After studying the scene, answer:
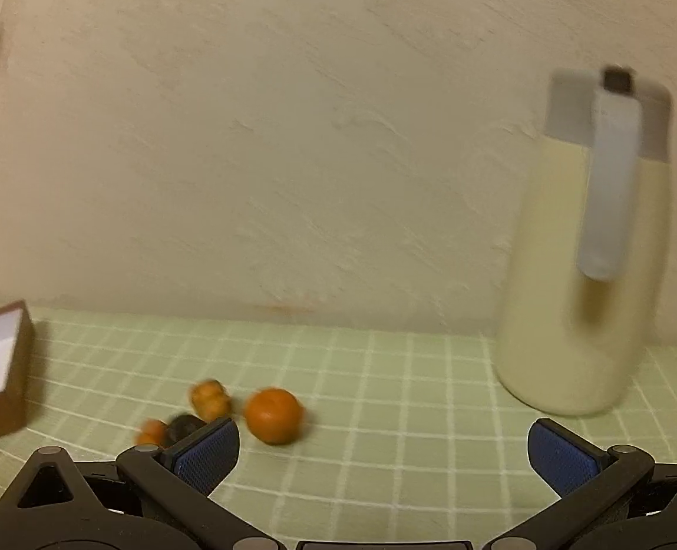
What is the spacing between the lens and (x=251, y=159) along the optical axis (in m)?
0.433

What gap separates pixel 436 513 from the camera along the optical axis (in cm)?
25.2

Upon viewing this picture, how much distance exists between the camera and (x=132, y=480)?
75mm

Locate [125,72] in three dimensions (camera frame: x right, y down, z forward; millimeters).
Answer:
(-240, -229, 413)

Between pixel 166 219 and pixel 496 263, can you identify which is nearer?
pixel 496 263

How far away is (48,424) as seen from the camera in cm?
33.1

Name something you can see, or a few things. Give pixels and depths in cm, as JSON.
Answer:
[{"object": "mandarin", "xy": [273, 415], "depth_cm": 30.4}]

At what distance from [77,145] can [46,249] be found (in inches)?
6.54

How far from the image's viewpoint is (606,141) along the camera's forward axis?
8.22 inches

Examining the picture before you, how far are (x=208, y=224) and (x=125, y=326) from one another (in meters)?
0.161

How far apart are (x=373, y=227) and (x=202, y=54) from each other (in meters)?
0.254

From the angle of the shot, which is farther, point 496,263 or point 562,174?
point 496,263

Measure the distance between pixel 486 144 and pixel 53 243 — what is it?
554 millimetres

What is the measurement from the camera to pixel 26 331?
0.443m

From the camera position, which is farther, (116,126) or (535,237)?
(116,126)

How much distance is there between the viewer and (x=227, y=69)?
398 millimetres

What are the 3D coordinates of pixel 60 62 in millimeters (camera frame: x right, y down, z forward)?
(-344, -268, 416)

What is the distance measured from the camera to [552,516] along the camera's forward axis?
0.193ft
